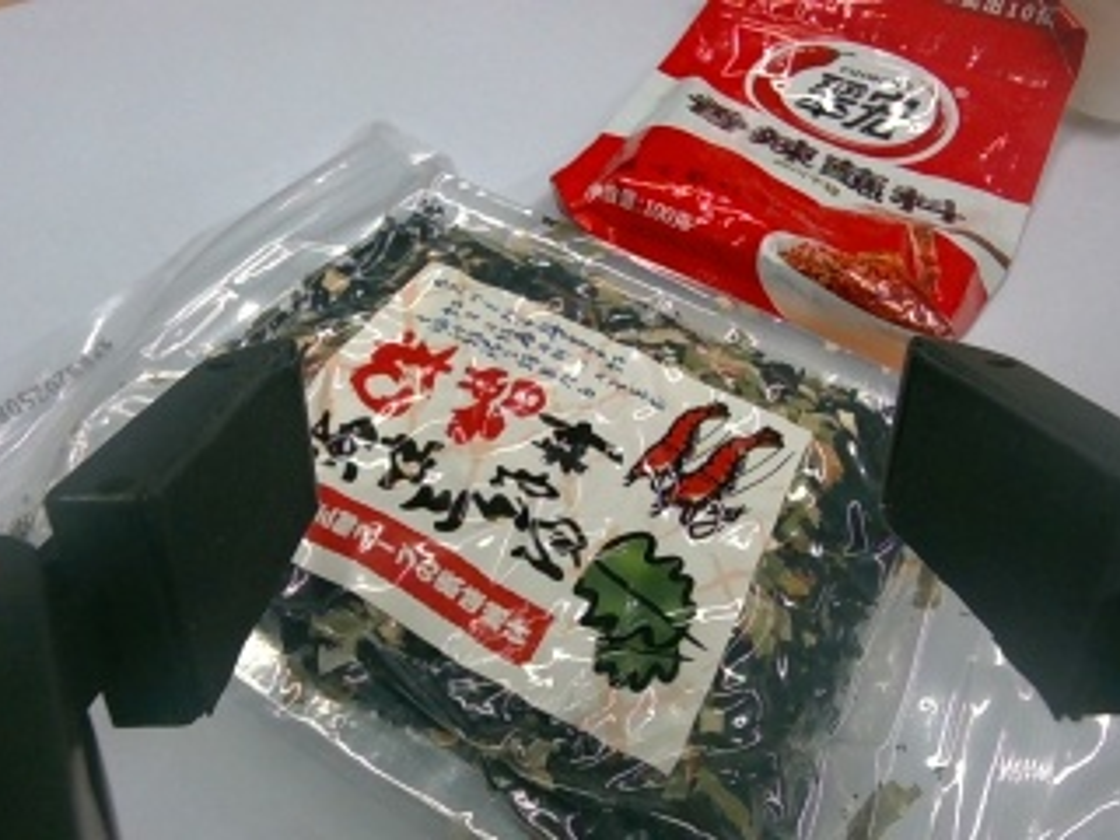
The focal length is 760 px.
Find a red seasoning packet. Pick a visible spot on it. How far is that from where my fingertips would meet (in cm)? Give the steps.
Where the fingertips would meet: pixel (586, 387), depth ≈ 10.8 cm
Red seasoning packet: pixel (813, 166), depth ≈ 28.7 cm
Forward = object depth − fingertip depth = 28.7 − 10.8 = 17.9 cm
Right of the fingertips ≈ 9.4 cm
Down from the fingertips ≈ -9.2 cm
Straight-line distance = √(forward² + right² + down²) = √(17.9² + 9.4² + (-9.2)²) = 22.2 cm
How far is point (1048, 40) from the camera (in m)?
0.312
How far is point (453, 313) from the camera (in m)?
0.216
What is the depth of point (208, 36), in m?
0.319
